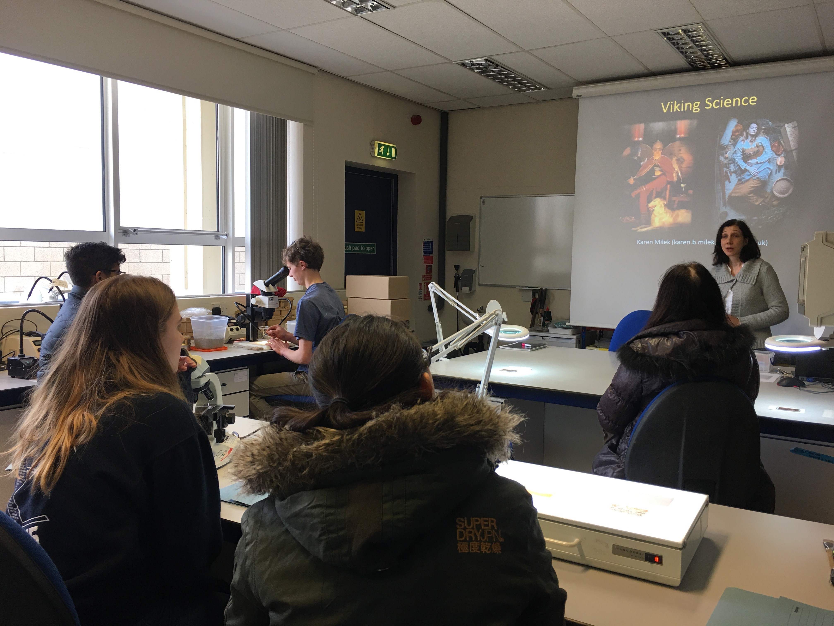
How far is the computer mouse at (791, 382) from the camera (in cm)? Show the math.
Edge pixels: (777, 382), (805, 384)
Actual span ≈ 12.2 cm
Span in pixels = √((805 − 777)² + (384 − 382)²) = 28 px
Focal length ≈ 630 px
Distance = focal length × actual span / span in pixels = 630 × 12.2 / 28 = 274.5 cm
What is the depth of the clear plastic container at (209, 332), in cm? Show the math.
Edge pixels: (190, 319), (228, 319)
Actual span ≈ 22.9 cm
Span in pixels = 228 − 190 = 38 px
Distance = focal length × actual span / span in pixels = 630 × 22.9 / 38 = 379.7 cm
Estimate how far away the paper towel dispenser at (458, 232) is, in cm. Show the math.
Edge pixels: (460, 214), (460, 251)
Actual span ≈ 36.8 cm
Span in pixels = 251 − 214 = 37 px
Distance = focal length × actual span / span in pixels = 630 × 36.8 / 37 = 626.6 cm
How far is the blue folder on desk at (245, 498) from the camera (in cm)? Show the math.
Edge pixels: (221, 488), (266, 497)
Actual span ≈ 11.6 cm
Span in pixels = √((266 − 221)² + (497 − 488)²) = 46 px
Distance = focal length × actual span / span in pixels = 630 × 11.6 / 46 = 158.9 cm
